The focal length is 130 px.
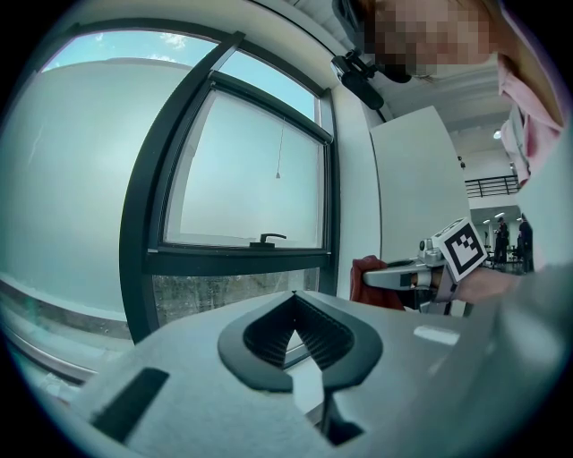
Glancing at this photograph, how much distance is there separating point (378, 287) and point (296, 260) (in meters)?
0.428

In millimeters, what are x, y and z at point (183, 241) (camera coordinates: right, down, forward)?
(-353, 44, 380)

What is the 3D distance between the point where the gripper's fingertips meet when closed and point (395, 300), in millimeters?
177

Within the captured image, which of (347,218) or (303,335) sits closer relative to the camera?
(303,335)

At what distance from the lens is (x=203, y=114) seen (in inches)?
15.09

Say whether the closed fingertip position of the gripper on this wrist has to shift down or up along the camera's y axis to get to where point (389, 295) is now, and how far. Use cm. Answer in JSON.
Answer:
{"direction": "down", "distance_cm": 5.5}

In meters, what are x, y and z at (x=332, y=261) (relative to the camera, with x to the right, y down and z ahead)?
(0.233, 0.185, 0.708)

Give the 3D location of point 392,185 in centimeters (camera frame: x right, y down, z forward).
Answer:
(49.4, -20.4, 54.6)

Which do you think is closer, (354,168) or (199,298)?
(199,298)

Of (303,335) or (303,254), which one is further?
(303,254)

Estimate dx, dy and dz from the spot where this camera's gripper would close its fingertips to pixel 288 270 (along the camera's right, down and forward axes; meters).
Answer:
(-0.013, 0.132, 0.461)

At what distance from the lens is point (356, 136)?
68.4 cm

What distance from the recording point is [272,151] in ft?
1.890

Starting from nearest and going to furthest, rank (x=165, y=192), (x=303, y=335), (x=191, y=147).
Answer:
(x=303, y=335) < (x=165, y=192) < (x=191, y=147)

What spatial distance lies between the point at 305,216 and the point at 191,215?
51.7 centimetres

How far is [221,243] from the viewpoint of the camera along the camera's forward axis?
1.501 ft

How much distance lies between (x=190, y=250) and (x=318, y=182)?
0.705 meters

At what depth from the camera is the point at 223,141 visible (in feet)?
1.460

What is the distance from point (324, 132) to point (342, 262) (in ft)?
2.524

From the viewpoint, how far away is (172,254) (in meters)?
0.311

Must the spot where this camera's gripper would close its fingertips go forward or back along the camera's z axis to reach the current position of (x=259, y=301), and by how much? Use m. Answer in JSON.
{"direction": "back", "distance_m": 0.020}

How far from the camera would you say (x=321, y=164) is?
773mm

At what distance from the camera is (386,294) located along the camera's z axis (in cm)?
17.8

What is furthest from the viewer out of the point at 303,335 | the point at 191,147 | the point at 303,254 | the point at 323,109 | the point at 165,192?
the point at 323,109

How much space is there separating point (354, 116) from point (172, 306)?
1.363 meters

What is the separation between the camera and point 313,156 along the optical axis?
2.420 ft

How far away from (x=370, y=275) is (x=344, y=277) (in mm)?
557
